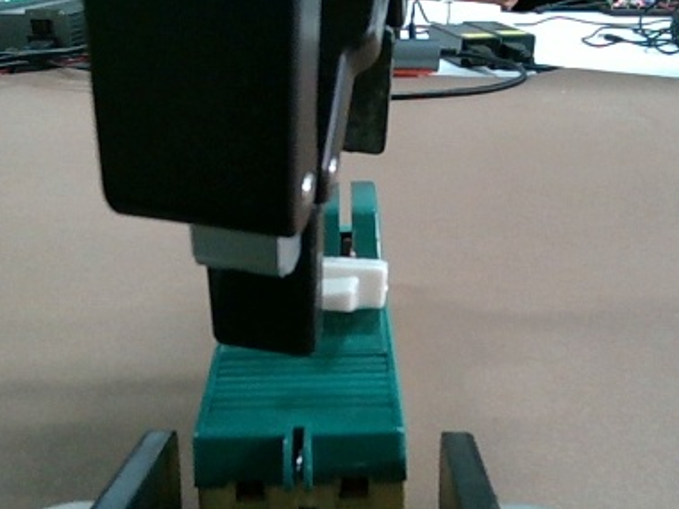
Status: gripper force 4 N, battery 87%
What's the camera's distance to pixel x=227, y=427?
144mm or so.
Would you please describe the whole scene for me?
A green device with ridges on its top and a small white piece attached sits on a plain brownish surface, with a black mechanical part reaching over it from above. Two dark gripper tips show at the bottom edge of the view. In the background there are cables and some electronic-looking boxes, partly on a white surface.
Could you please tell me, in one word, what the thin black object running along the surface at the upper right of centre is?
Cable
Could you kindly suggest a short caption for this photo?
Black mechanical part over a green device
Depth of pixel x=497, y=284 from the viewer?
I'd say 262mm.
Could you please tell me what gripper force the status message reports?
The reported gripper force is 4 N.
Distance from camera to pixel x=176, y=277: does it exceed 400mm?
Nope
